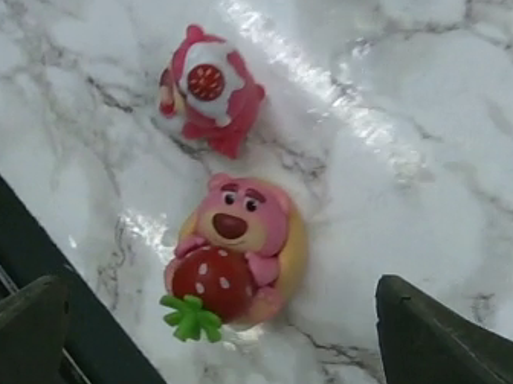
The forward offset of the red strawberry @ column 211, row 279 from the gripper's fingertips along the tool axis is 3.8 cm.
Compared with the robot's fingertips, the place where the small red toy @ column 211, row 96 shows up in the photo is higher.
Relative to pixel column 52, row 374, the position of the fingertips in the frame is higher.
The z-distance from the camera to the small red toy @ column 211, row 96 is 21.3 cm.
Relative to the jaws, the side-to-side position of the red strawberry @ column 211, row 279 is 0.5 cm left.
